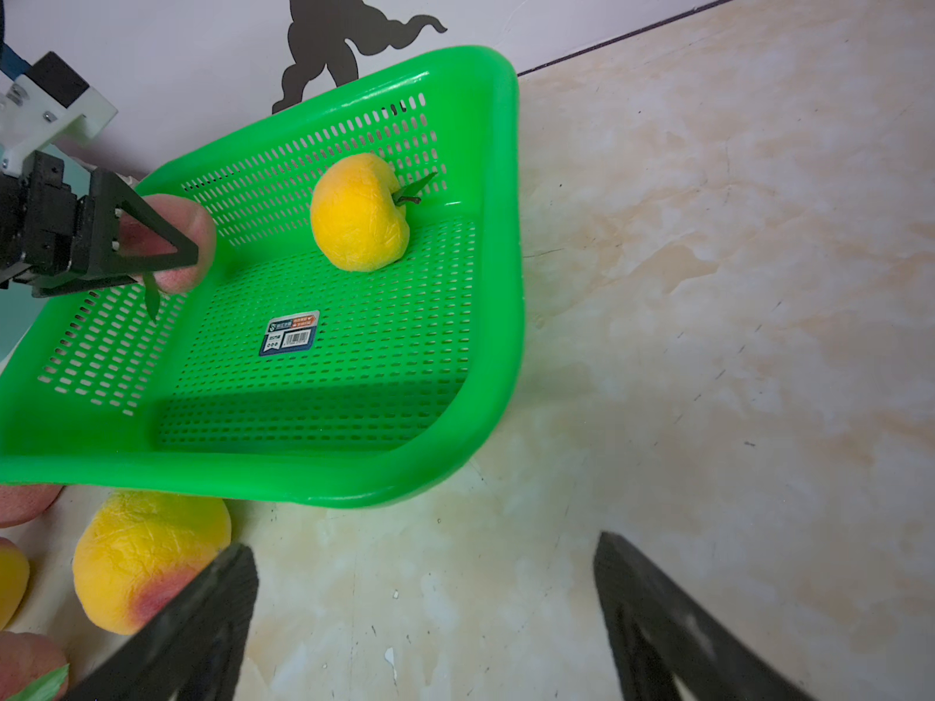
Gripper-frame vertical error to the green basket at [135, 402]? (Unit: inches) Down 4.2 inches
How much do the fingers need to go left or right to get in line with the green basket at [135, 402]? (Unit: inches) Left 9.9 inches
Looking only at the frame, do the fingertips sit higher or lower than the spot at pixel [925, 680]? Higher
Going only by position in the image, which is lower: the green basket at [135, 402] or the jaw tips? The jaw tips
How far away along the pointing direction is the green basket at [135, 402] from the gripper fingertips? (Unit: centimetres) 21.4 centimetres
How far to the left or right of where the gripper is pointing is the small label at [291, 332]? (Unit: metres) Left 0.115 metres
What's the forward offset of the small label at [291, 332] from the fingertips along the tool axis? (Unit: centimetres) 23.4 centimetres
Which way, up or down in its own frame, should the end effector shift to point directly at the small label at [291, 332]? Down
